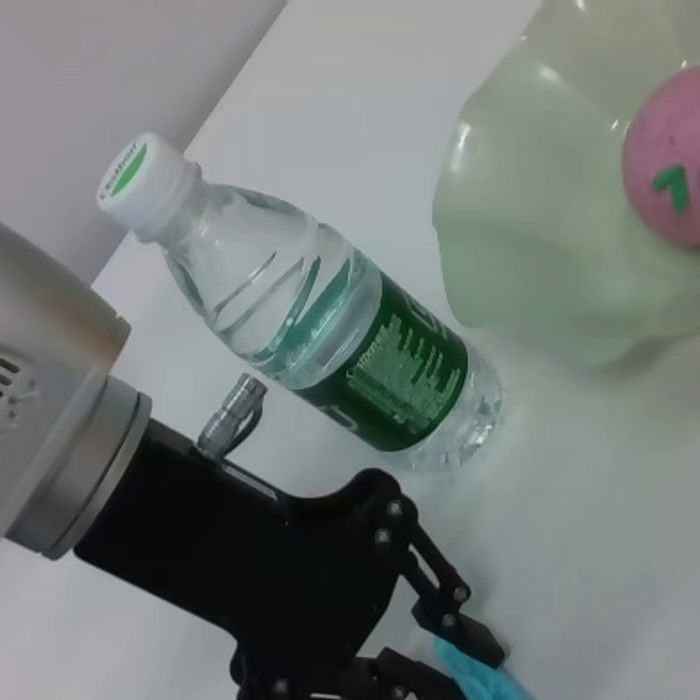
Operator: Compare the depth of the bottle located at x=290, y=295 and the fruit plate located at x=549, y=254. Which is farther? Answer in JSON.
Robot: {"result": "fruit plate"}
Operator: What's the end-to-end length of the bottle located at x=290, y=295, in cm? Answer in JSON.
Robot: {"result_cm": 17.8}
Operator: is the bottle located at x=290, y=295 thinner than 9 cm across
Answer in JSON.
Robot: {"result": true}
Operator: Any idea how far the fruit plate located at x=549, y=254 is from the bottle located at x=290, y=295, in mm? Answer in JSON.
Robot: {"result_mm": 125}
